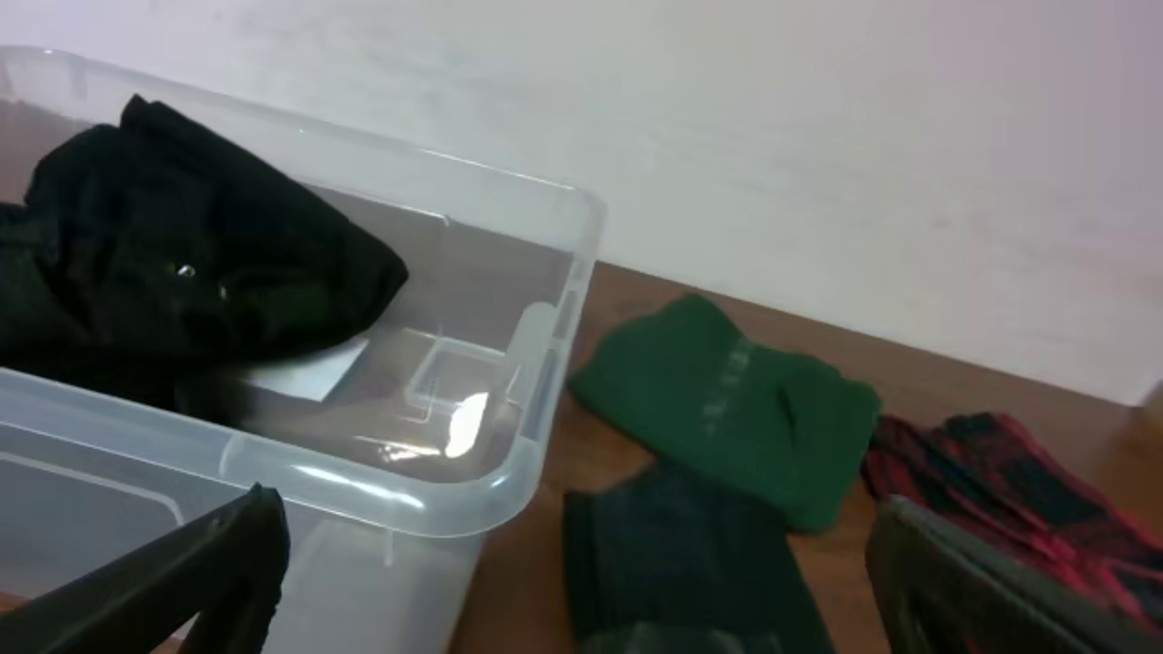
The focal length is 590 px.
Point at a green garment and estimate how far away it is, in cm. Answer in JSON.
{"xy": [745, 409], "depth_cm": 35.6}
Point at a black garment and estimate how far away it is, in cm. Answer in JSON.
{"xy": [680, 562], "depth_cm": 25.7}
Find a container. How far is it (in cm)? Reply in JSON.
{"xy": [397, 453], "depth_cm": 31.9}
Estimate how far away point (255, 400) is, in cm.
32.7
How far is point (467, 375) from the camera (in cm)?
39.2
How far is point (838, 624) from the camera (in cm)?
28.6
